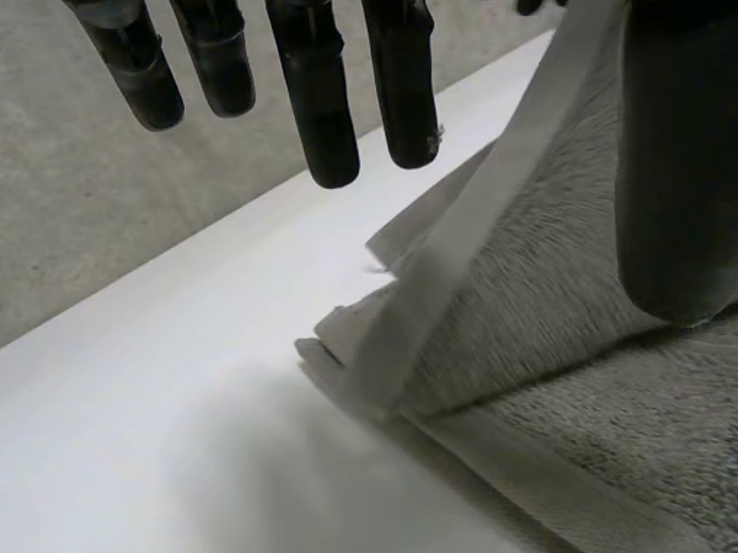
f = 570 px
[request] If you measured from the camera, would the point at (35,183) or the point at (253,119) be closer? Reply in plain English.
[reply] Going with the point at (35,183).
[request] Camera-to-point at (151,288) range in cm? Reply in plain English.
[reply] Around 51.4 centimeters.
[request] Depth to the point at (512,22), please. Give it in cm. Reply in plain English.
[reply] It's roughly 86.0 centimeters from the lens.
[request] What is the distance between the camera and the point at (22,550) in cm? Reply in plain English.
[reply] The depth is 24.6 centimeters.
[request] Depth estimate for the point at (31,248), please. Give it in cm. Reply in plain English.
[reply] The point at (31,248) sits about 56.2 centimeters away.
[request] What's the straight distance from the point at (151,288) over to the point at (31,248) in cm? Reply in plain English.
[reply] Close to 14.5 centimeters.
